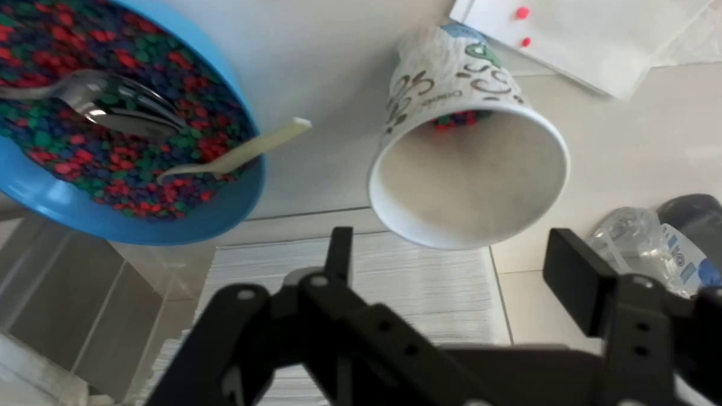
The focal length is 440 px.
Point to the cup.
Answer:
(469,180)

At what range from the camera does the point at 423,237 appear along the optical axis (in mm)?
222

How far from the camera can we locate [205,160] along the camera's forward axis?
0.918 ft

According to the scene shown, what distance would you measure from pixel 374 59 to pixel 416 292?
0.169 m

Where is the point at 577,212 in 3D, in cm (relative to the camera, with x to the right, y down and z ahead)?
(18.3, 0.8, 36.6)

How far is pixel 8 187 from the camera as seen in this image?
264 mm

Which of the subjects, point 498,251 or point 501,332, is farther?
point 498,251

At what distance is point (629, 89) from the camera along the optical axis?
0.279m

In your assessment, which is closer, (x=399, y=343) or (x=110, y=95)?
(x=399, y=343)

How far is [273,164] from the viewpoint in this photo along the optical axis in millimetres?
335

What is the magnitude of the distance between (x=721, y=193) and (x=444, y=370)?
0.387 meters

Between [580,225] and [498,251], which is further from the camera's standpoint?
[498,251]

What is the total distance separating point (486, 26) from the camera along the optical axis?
24.8 centimetres

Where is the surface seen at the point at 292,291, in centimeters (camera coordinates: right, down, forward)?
(-1.9, 2.5, 12.2)

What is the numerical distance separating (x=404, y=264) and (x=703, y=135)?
0.768 ft

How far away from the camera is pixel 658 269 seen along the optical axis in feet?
1.122

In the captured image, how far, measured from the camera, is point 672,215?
13.90 inches

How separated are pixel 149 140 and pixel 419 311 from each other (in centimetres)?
21.5
